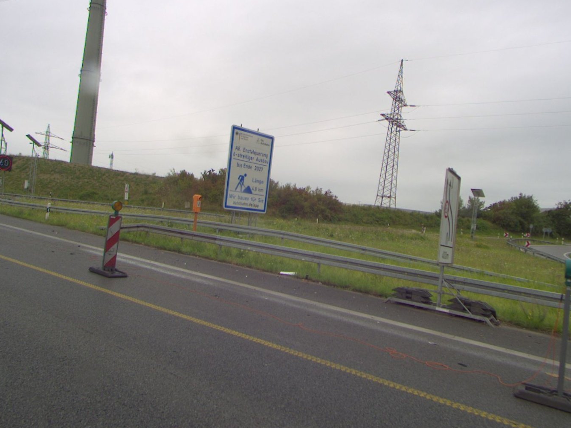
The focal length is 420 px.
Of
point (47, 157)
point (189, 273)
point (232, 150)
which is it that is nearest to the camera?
point (189, 273)

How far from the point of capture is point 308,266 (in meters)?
13.1

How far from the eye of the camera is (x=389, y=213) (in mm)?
72135

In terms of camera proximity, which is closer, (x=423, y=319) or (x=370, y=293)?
(x=423, y=319)

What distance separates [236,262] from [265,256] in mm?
1150

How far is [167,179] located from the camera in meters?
63.5

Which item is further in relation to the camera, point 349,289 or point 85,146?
point 85,146

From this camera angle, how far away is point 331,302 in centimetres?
860

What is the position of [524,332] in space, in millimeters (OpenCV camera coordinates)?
(4627, 2213, 8164)

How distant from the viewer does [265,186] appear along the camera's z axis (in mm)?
23307

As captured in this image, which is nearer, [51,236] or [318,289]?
[318,289]

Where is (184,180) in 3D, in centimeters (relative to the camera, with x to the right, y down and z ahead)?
(-1526, -484, 6316)

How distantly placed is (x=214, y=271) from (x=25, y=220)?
1444 centimetres

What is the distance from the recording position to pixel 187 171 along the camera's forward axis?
6512cm

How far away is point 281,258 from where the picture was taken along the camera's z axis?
13843 millimetres

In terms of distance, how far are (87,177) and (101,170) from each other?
2.56 metres

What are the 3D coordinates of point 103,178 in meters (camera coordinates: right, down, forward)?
(-26.70, -5.01, 61.48)

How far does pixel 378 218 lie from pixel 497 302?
60.2m

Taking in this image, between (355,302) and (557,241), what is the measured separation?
3078 inches

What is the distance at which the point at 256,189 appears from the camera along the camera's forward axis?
22.9m

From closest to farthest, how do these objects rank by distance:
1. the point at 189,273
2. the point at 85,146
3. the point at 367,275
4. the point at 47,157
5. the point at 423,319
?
the point at 423,319 → the point at 189,273 → the point at 367,275 → the point at 47,157 → the point at 85,146

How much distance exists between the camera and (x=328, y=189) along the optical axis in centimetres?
7017

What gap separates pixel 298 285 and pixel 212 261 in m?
3.94
